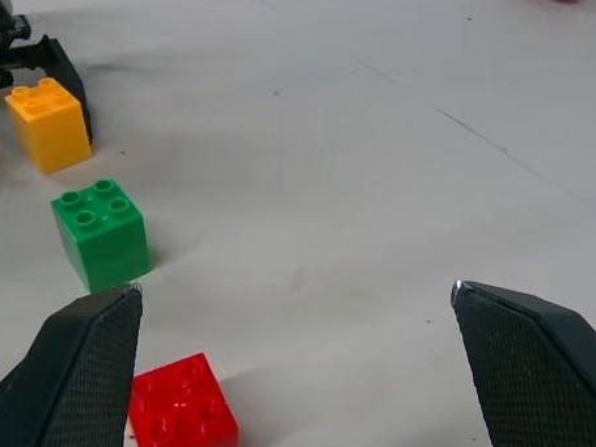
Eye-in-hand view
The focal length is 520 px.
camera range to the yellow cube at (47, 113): 27 cm
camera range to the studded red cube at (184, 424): 15 cm
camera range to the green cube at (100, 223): 22 cm
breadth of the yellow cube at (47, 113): 4 cm
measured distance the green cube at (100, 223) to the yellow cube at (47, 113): 9 cm
